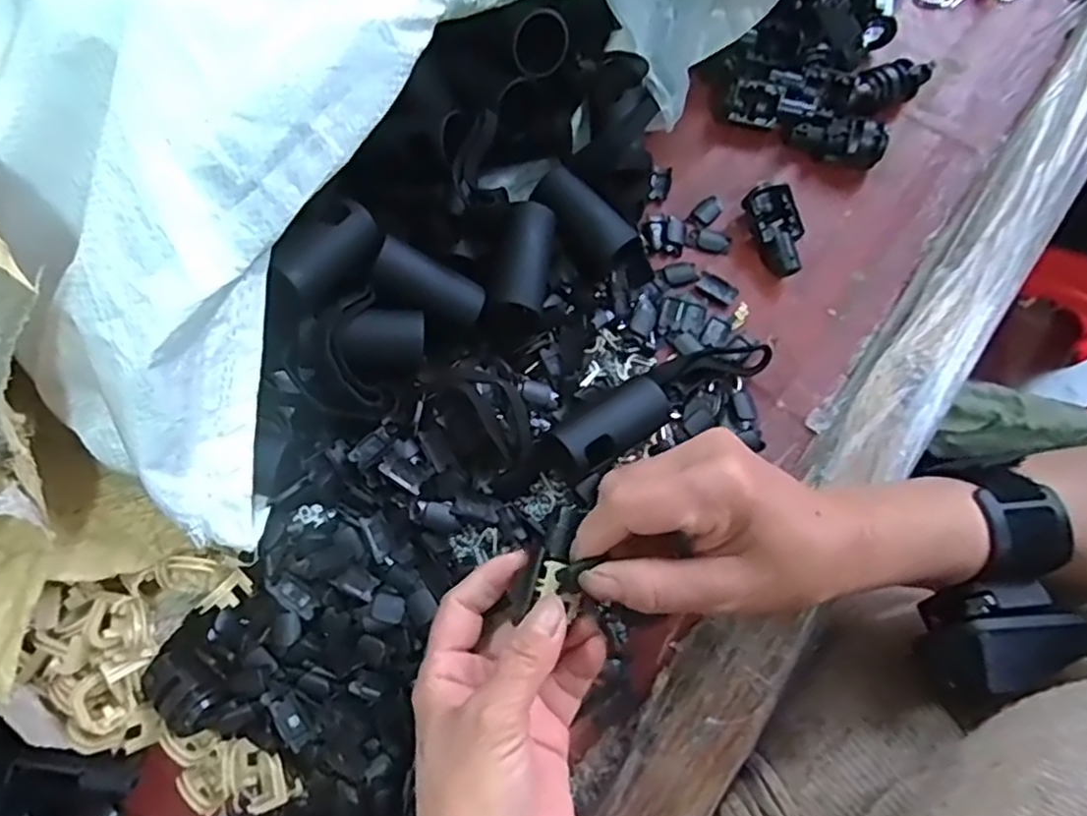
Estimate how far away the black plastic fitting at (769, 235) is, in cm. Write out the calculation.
Edge pixels: (761, 185), (793, 274)
Real span ≈ 5.6 cm
Span in the image = √((793 − 761)² + (274 − 185)²) = 95 px
Focal length ≈ 660 px
Distance = focal length × real span / span in the image = 660 × 5.6 / 95 = 38.9 cm
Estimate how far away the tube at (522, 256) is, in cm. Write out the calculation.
Edge pixels: (536, 202), (514, 307)
Real span ≈ 5.9 cm
Span in the image = √((536 − 514)² + (307 − 202)²) = 107 px
Distance = focal length × real span / span in the image = 660 × 5.9 / 107 = 36.4 cm
